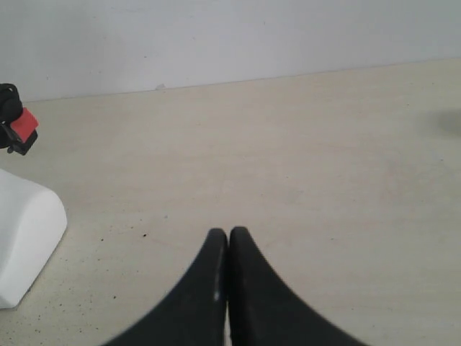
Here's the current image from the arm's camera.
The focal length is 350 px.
the red buckle lateral side = left
the red buckle camera range = 32.0 cm
